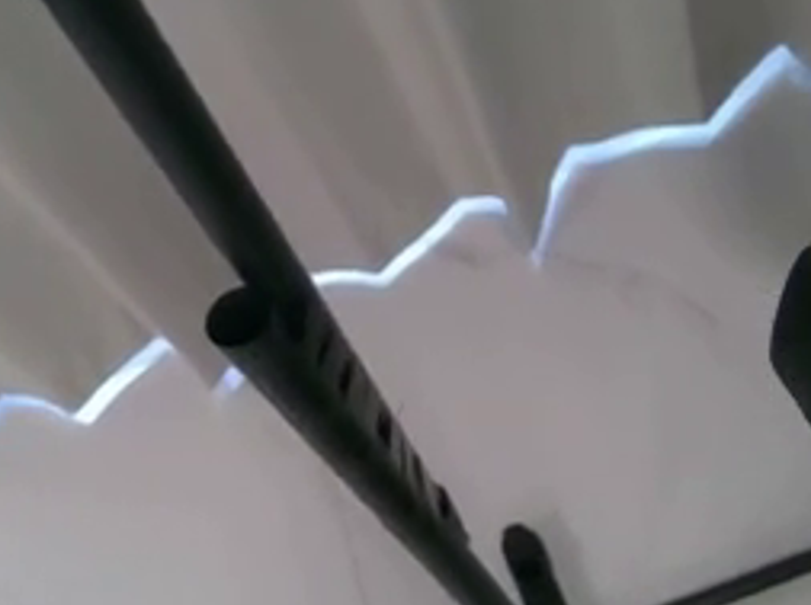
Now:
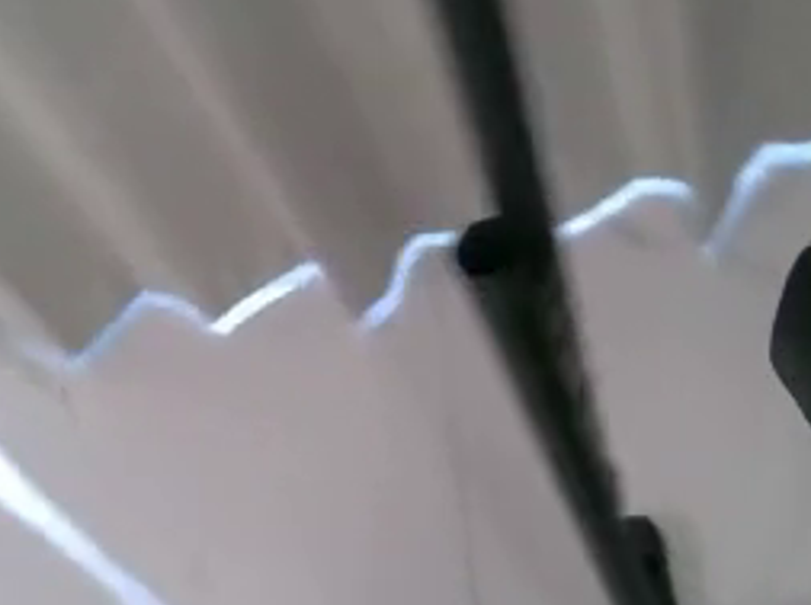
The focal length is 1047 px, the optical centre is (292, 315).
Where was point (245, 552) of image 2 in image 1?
out of view
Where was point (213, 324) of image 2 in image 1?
[75, 416]
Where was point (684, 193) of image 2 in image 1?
[502, 207]
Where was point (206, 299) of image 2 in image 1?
[62, 393]
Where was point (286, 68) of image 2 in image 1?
[95, 154]
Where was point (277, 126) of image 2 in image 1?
[97, 211]
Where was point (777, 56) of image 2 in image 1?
[556, 66]
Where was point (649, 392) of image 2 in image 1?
[503, 402]
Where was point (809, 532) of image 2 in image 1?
[672, 508]
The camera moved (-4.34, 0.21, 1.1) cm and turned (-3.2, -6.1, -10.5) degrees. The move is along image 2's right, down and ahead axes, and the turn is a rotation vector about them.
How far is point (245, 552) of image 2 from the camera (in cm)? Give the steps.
In image 1: out of view, so can't triangulate
Depth ≈ 117.2 cm
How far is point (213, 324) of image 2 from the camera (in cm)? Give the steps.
In image 1: (75, 416)
Lens distortion: small
With the camera's turn undone = (75, 416) rotated by (3.2, 6.1, 10.5) degrees = (180, 326)
Disparity in x = 180 − 213 = -33 px
Pixels from centre = 180 − 292 = -112 px
Depth = (focal length × move right − pixels from centre × move ahead) / disparity = (1047 × (-4.34) − (-112) × 1.1) / (-33) = (-4543.98 − (-123.2)) / (-33) = -4420.78 / (-33) = 134.0 cm
